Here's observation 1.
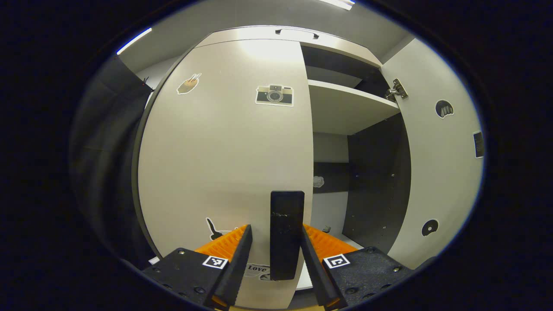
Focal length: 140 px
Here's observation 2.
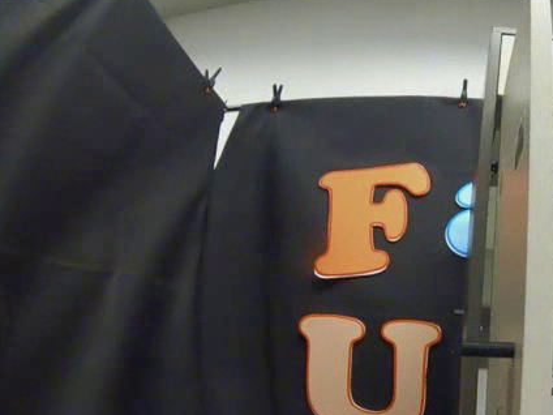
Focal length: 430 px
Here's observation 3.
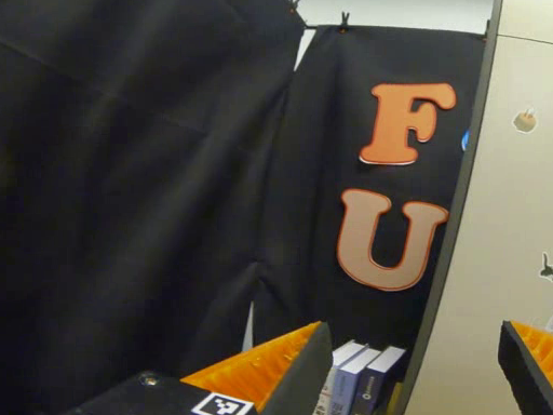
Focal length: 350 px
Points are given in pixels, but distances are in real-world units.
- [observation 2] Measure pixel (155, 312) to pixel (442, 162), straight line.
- 80.0cm
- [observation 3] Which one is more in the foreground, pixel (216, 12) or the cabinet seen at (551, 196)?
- The cabinet seen at (551, 196)
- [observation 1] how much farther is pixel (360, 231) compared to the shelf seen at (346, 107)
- 6.6cm
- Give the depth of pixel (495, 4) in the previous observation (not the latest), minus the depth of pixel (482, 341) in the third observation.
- 134.0cm
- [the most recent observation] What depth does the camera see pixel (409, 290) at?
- 96.3cm
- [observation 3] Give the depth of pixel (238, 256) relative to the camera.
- 113.5cm
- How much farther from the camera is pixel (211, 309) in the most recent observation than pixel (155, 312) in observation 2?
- 15.9cm
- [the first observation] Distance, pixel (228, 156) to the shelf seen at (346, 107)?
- 28.4cm
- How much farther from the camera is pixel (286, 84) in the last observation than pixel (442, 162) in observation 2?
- 17.4cm
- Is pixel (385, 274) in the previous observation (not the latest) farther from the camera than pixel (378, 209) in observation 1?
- Yes
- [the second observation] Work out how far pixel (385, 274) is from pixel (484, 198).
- 54.7cm
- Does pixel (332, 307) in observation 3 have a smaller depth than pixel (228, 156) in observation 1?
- No
